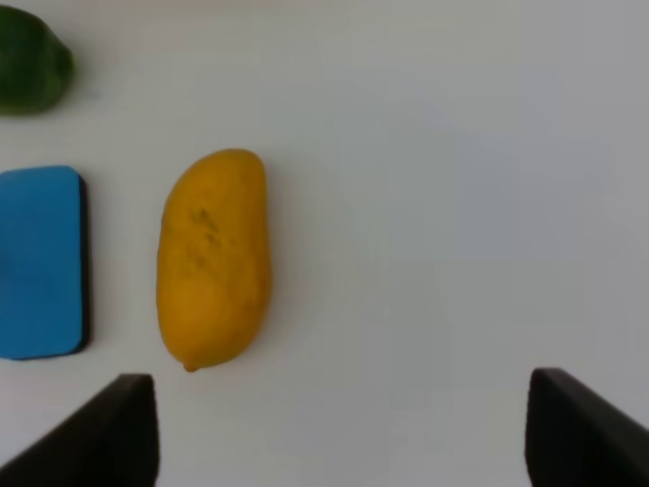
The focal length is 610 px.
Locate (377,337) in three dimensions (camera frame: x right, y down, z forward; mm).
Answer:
(31, 52, 352)

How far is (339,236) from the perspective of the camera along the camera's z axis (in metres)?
0.368

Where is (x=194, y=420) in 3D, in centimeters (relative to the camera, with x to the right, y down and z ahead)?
(-7.2, 9.6, 34.2)

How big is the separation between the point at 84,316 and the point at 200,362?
7.8 cm

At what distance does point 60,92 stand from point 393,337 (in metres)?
0.250

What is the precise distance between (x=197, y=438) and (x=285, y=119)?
7.81 inches

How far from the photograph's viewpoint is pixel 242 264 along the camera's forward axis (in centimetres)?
31.4

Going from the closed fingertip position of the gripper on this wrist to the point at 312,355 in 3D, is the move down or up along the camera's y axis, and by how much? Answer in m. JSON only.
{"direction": "down", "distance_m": 0.031}

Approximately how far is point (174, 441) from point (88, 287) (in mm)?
101

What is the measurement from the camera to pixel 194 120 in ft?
1.276

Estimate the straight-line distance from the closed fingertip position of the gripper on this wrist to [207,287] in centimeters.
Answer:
19.9

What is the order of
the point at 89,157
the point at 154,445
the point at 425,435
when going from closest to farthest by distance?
1. the point at 154,445
2. the point at 425,435
3. the point at 89,157

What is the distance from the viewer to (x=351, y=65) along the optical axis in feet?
1.310

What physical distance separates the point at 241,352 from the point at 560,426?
24.2 cm

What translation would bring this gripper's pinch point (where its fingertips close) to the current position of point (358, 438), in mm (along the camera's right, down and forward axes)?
(14, 75, 219)

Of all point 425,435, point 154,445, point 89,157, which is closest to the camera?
point 154,445

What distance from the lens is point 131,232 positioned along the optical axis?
1.211 feet

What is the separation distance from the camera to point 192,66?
15.73 inches

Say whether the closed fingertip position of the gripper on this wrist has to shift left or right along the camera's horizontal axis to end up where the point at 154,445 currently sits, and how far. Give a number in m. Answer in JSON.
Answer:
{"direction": "left", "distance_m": 0.038}

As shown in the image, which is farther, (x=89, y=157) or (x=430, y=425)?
(x=89, y=157)

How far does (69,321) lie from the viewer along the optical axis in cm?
33.9

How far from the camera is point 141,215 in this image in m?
0.372

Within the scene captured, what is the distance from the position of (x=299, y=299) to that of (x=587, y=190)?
187 millimetres

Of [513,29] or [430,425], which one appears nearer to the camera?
[430,425]

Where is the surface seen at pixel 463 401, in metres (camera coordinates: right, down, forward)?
(0.078, 0.086, 0.343)

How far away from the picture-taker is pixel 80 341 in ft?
1.111

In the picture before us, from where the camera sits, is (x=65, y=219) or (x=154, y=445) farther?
(x=65, y=219)
